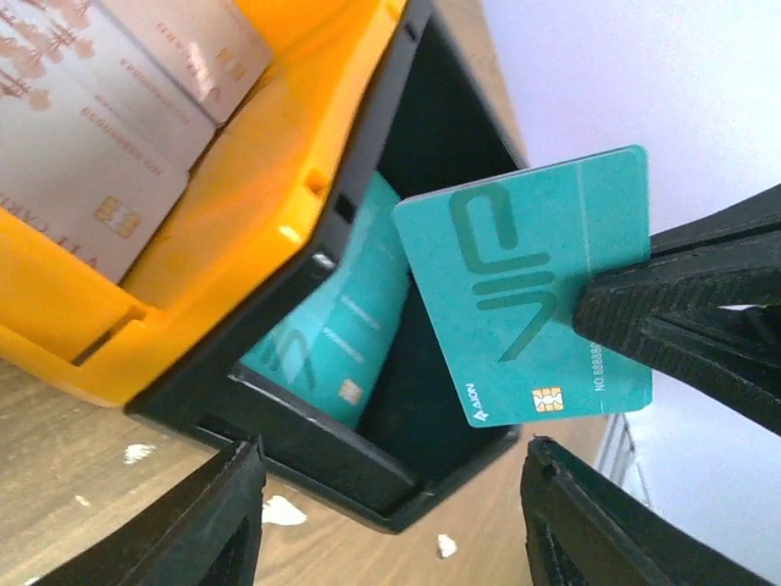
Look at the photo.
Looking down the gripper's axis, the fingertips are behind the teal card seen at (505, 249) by 3.9 centimetres.
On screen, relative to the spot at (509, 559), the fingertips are higher.
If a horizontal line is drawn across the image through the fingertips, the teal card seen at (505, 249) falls above it.
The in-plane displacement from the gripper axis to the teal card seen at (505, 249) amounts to 2.8 centimetres right and 3.2 centimetres up.
